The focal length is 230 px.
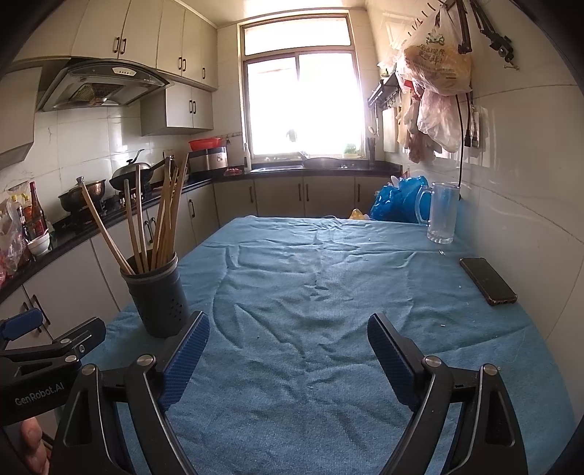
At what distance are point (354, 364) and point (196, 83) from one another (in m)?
2.215

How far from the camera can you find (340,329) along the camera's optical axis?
10.59 inches

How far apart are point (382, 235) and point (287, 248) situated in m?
0.254

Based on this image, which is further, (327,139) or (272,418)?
(327,139)

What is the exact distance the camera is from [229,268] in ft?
1.394

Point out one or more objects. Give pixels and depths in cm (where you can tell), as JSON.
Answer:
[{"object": "black phone", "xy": [487, 280]}, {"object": "glass mug", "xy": [442, 214]}, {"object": "chopsticks", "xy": [161, 216], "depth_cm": 26.7}]

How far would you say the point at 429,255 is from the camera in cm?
42.9

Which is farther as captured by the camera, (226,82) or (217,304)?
(226,82)

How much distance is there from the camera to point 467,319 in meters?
0.243

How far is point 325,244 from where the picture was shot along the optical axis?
0.508 m

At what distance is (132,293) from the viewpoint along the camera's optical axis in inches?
9.00

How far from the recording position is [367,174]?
4.654ft

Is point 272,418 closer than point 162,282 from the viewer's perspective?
Yes

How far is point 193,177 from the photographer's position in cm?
166.1

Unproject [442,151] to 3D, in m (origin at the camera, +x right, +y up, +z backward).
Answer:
(0.661, 0.433, -0.714)

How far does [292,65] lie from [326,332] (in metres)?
2.402

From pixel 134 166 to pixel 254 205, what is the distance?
938 millimetres

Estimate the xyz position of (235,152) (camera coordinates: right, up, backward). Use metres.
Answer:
(-0.519, 1.006, -2.049)
